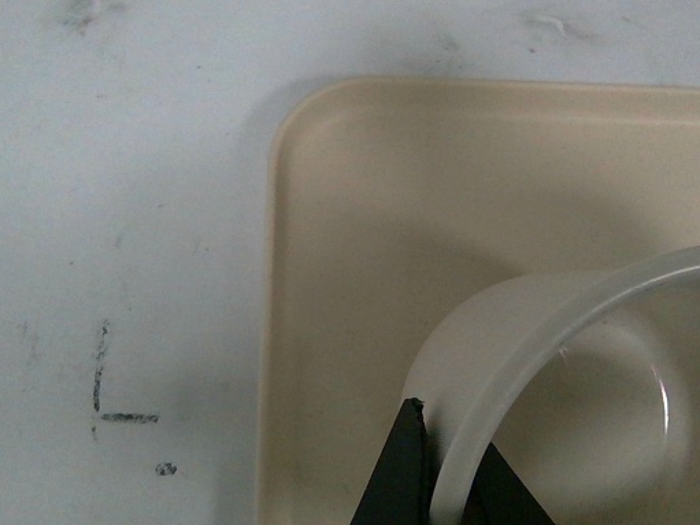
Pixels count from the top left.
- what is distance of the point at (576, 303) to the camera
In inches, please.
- 2.8 in
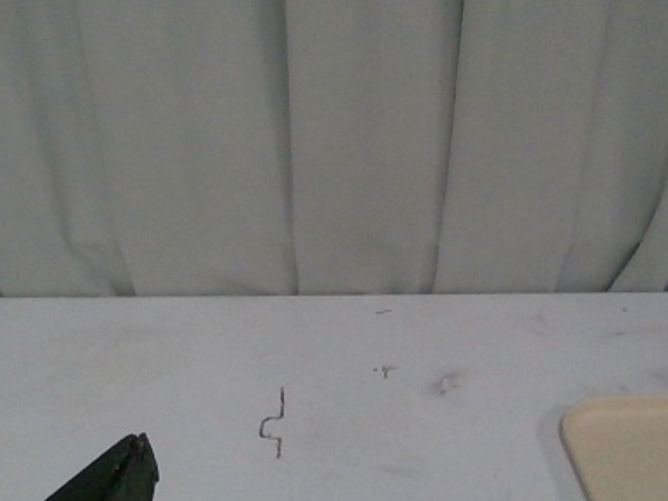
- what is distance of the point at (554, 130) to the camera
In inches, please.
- 20.5 in
